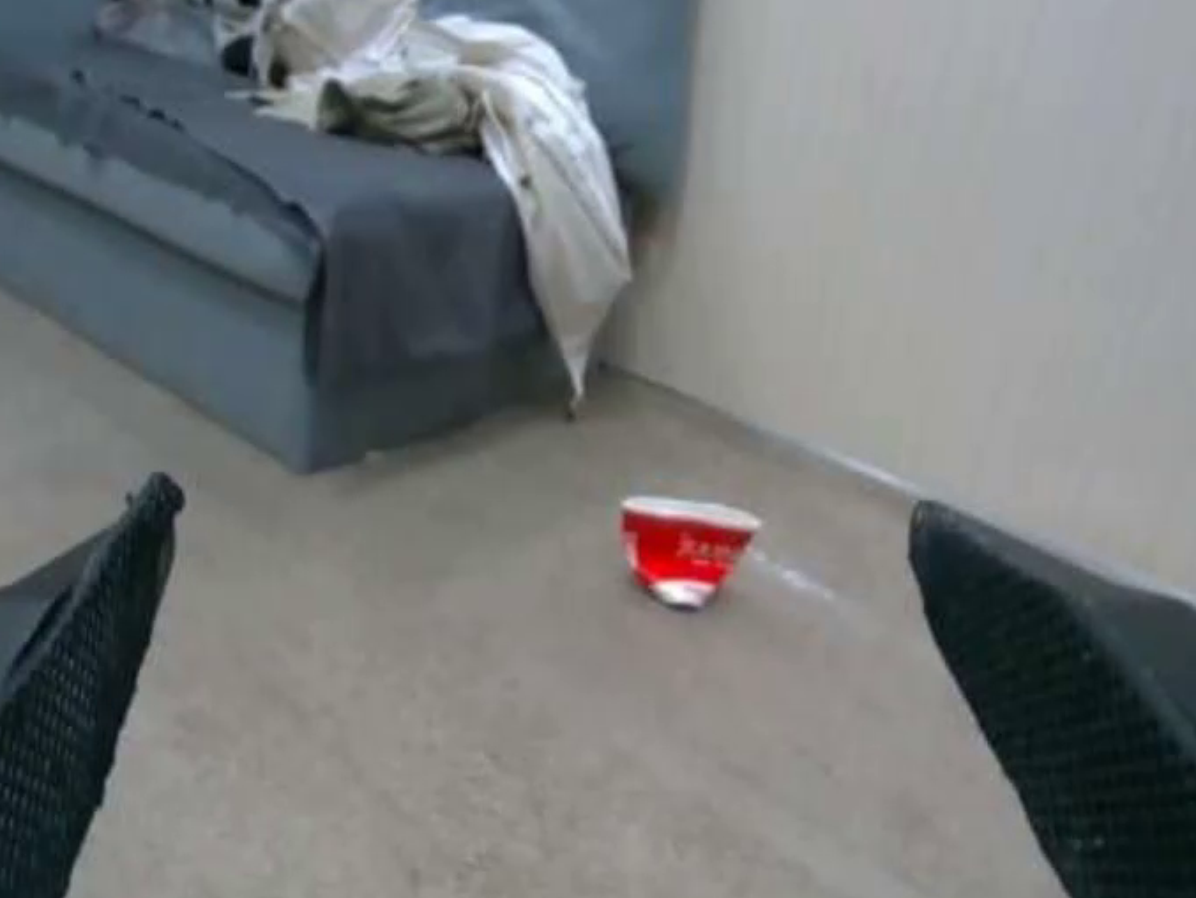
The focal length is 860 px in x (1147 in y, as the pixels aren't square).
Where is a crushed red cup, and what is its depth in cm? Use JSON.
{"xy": [688, 548], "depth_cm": 95.1}
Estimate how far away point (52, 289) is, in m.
1.39
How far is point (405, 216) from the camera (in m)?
1.03
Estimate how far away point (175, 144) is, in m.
1.08
